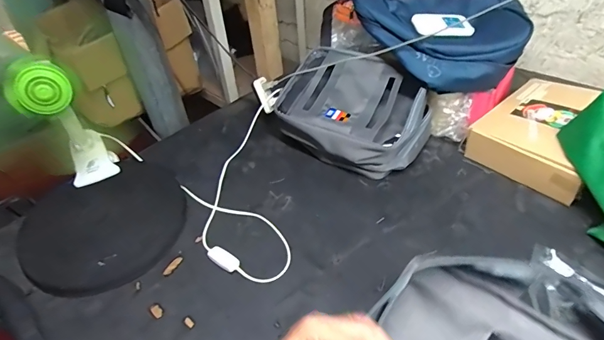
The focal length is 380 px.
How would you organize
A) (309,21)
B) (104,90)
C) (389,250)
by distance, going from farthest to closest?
(309,21)
(104,90)
(389,250)

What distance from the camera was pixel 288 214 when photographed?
0.70 meters

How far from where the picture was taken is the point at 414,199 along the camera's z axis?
0.69m

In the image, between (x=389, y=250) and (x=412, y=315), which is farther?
(x=389, y=250)

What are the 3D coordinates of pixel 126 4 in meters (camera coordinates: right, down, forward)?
(-0.374, -0.353, 0.800)

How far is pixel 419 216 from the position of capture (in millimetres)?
666

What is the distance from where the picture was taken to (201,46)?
1.65 meters

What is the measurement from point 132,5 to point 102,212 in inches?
18.67

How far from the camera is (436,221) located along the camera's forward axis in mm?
659

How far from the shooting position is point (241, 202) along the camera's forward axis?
72.5cm

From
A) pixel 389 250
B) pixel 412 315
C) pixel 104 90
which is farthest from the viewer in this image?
pixel 104 90

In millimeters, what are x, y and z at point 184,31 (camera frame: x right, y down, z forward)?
(-402, -475, 1280)

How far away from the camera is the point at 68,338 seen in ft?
1.78

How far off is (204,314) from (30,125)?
1.05 meters

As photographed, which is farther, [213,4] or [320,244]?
[213,4]

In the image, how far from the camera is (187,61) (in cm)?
131.2

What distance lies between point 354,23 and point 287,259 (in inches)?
21.72

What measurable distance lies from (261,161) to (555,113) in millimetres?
604

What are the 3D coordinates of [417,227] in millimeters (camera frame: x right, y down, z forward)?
(201, 100, 651)

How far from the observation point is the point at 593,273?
0.57 meters

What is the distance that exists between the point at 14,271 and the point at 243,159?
45.3 centimetres

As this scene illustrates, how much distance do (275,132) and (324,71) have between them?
0.587 ft
